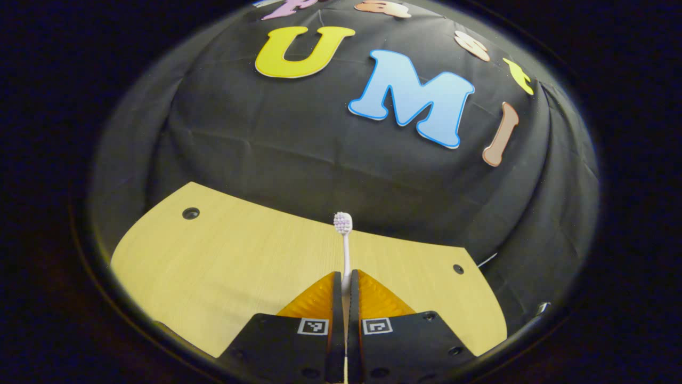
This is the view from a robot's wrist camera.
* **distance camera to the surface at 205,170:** 56.2 centimeters
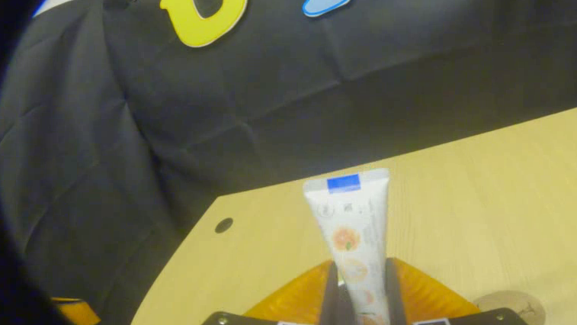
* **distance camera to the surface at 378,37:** 38.2 centimeters
